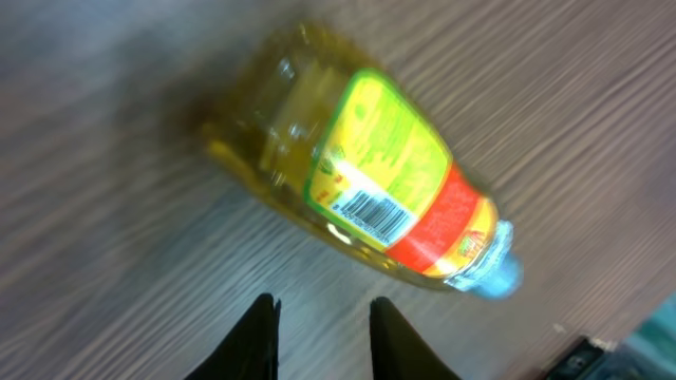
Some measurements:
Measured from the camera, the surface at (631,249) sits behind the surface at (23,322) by 5.8 inches.
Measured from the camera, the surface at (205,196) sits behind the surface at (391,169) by 1.0 inches.
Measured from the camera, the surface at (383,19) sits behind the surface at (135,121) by 0.8 inches.
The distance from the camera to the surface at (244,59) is 5.1 inches.
